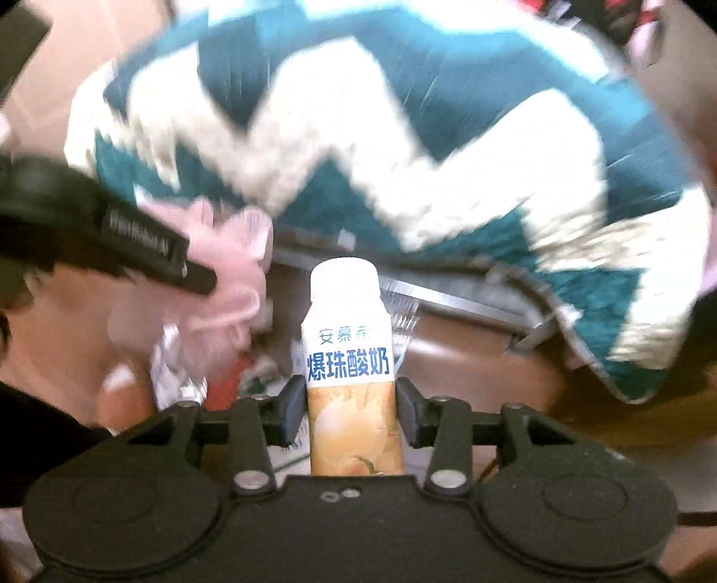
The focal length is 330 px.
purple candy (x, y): not in frame
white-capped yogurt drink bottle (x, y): (350, 359)
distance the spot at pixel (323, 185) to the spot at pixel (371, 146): 62 millimeters
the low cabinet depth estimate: no low cabinet visible
